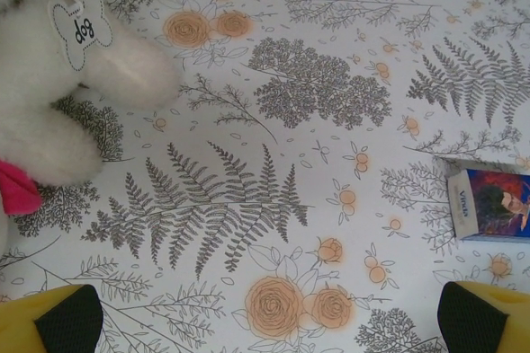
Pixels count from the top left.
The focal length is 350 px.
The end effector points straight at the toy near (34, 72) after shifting 12.0 centimetres left and 4.0 centimetres up.
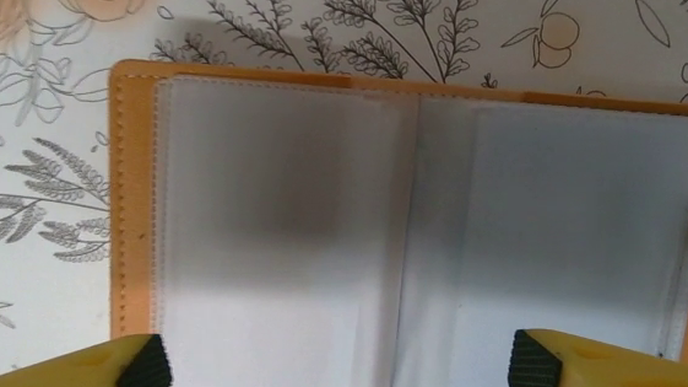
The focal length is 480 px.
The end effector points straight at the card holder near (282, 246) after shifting 1.4 centimetres left and 0.3 centimetres up.
